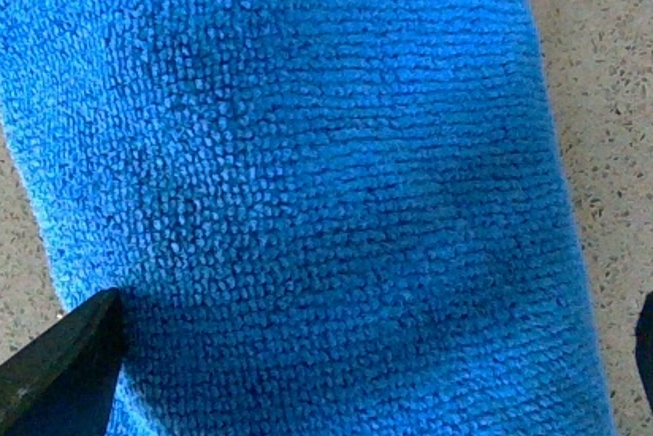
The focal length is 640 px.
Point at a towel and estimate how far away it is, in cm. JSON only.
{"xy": [286, 111], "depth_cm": 9.1}
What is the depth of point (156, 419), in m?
0.096
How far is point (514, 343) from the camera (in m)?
0.100
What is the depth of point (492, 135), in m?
0.107
